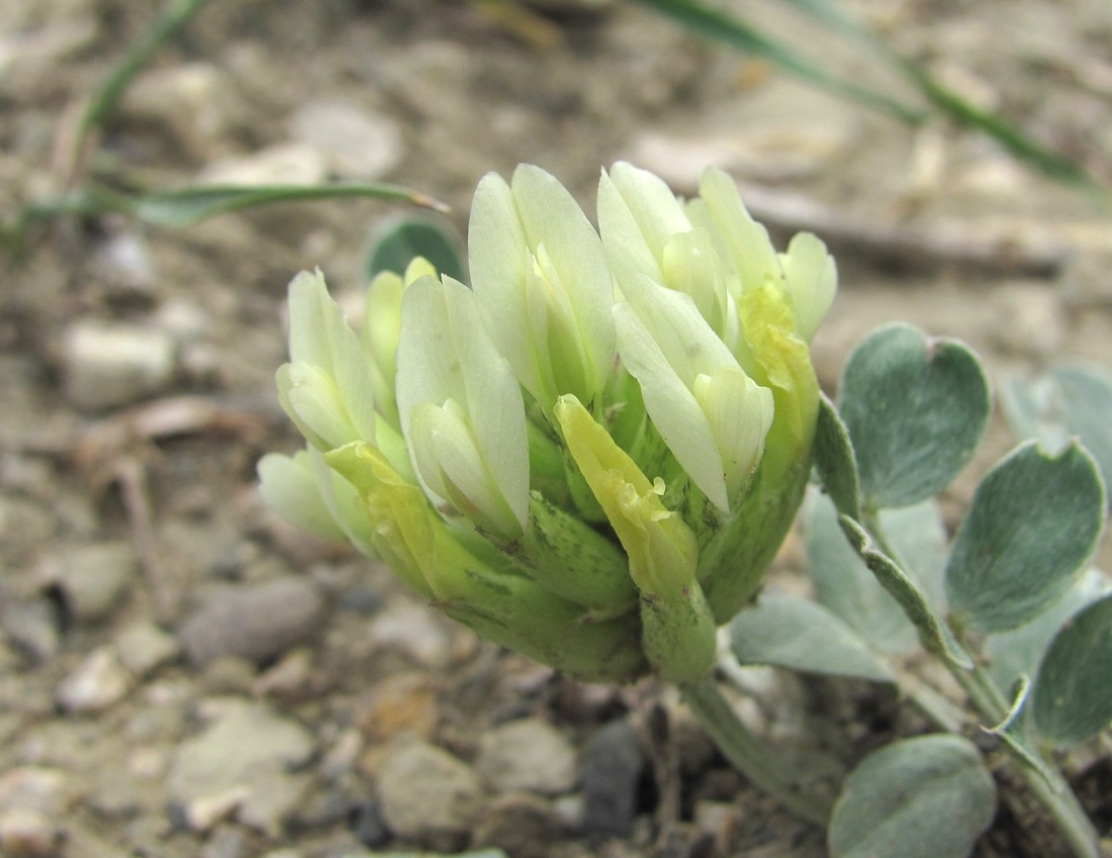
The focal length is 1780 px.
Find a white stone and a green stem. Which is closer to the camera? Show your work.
White stone: at (269, 167), depth ≈ 22.1 cm
Green stem: at (752, 751), depth ≈ 13.6 cm
Depths: 13.6 < 22.1
Answer: green stem
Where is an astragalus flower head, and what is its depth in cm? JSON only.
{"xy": [570, 421], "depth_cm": 11.4}
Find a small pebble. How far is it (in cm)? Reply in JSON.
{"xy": [241, 768], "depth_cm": 16.1}
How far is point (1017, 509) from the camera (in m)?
0.13
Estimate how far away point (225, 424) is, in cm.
19.6
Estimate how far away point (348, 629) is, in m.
0.18
